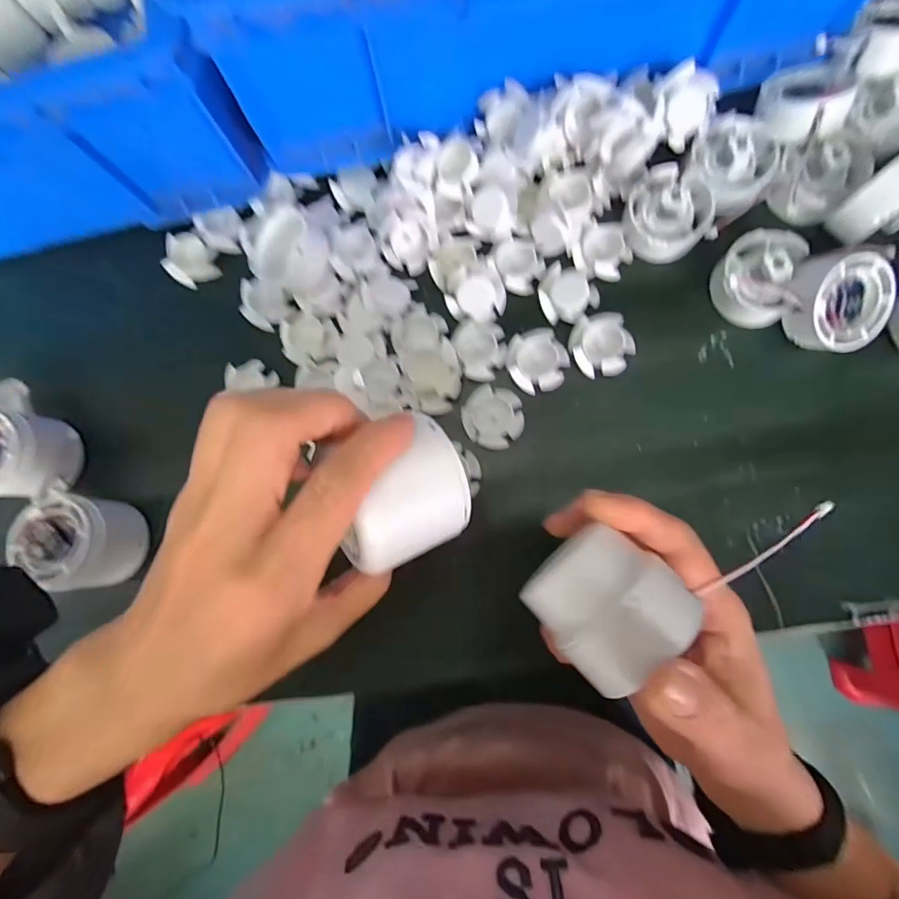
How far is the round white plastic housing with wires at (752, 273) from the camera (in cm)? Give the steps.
Edge pixels: (759, 228), (759, 329)
Real span ~ 6.7 cm
Span in the image = 329 - 228 = 101 px
Focal length ~ 440 px
Depth = focal length * real span / span in the image = 440 * 6.7 / 101 = 29.2 cm
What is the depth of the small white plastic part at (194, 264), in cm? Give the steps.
Edge pixels: (160, 263), (215, 263)
Real span ~ 4.4 cm
Span in the image = 215 - 160 = 55 px
Depth = focal length * real span / span in the image = 440 * 4.4 / 55 = 35.2 cm
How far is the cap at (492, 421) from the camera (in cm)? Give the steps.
Edge pixels: (489, 384), (489, 450)
Real span ~ 4.6 cm
Span in the image = 450 - 384 = 66 px
Depth = focal length * real span / span in the image = 440 * 4.6 / 66 = 30.7 cm
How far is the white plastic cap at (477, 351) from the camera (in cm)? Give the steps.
Edge pixels: (477, 321), (477, 382)
Real span ~ 4.3 cm
Span in the image = 382 - 321 = 61 px
Depth = focal length * real span / span in the image = 440 * 4.3 / 61 = 31.0 cm
